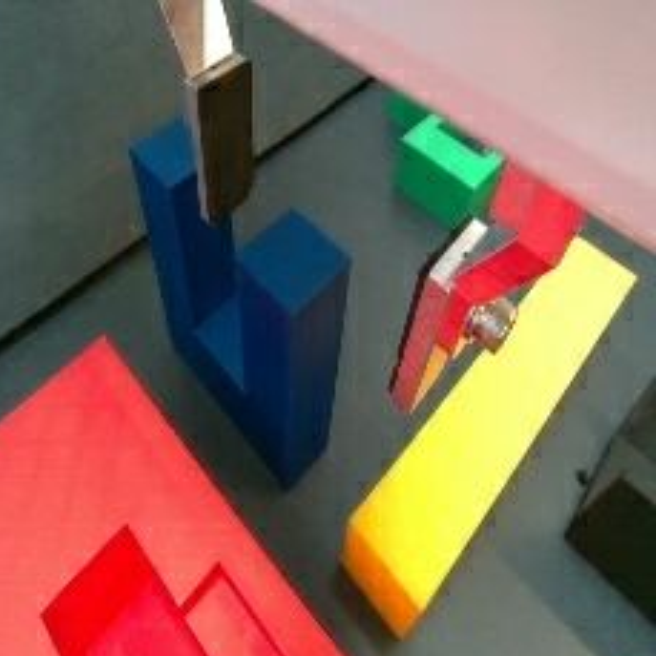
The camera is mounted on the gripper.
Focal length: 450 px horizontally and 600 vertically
Input: Estimate, in the real 3D scene, the distance from the long yellow bar near 416,519 to the red board near 18,522. (in cm) No need to be exact. Answer in JSON.
Output: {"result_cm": 15}
Input: Estimate the actual length of the long yellow bar. (in cm) No need to be exact. Answer in JSON.
Output: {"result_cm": 20}
